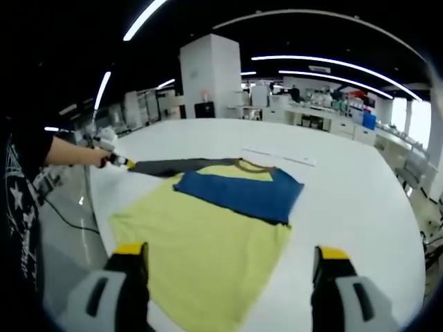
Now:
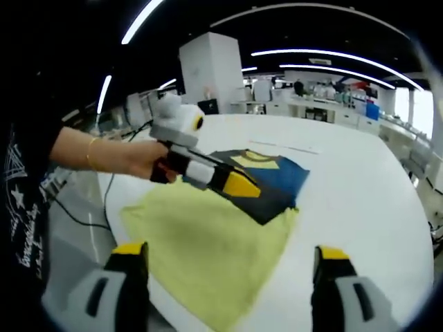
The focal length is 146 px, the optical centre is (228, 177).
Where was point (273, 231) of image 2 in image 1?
[264, 246]
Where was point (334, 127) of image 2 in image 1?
[330, 137]
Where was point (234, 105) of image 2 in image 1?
[230, 109]
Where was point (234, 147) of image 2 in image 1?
[227, 155]
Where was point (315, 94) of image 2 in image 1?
[312, 101]
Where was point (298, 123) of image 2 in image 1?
[294, 131]
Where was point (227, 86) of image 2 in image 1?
[225, 89]
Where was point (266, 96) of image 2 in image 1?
[263, 101]
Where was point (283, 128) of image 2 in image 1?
[279, 137]
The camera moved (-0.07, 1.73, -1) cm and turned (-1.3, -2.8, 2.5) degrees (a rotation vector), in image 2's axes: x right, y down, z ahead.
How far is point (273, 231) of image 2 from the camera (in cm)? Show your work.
Same point in image 1: (264, 246)
Lens distortion: too large to triangulate
Depth ≈ 22.6 cm
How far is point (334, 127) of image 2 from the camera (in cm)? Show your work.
Same point in image 1: (330, 137)
Lens distortion: too large to triangulate
Depth ≈ 67.0 cm
